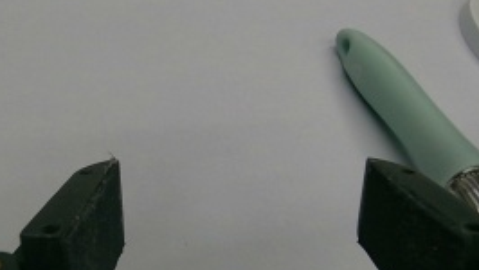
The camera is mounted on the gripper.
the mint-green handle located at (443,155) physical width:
22 millimetres.
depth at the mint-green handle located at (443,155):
164 millimetres.
